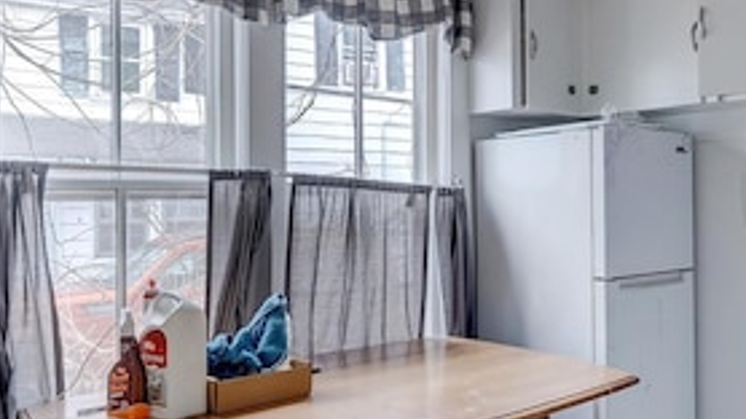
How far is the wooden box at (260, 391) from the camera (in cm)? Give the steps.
Endpoints: (207, 401), (313, 377)
Physical span ≈ 28.1 cm
Apparent span = √((313 − 207)² + (401 − 377)²) = 109 px
Focal length ≈ 770 px
Distance = focal length × physical span ÷ apparent span = 770 × 28.1 ÷ 109 = 198.5 cm
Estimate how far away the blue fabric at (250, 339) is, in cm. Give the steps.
Endpoints: (270, 295), (270, 371)
Physical span ≈ 20.6 cm
Apparent span = 371 − 295 = 76 px
Distance = focal length × physical span ÷ apparent span = 770 × 20.6 ÷ 76 = 208.7 cm
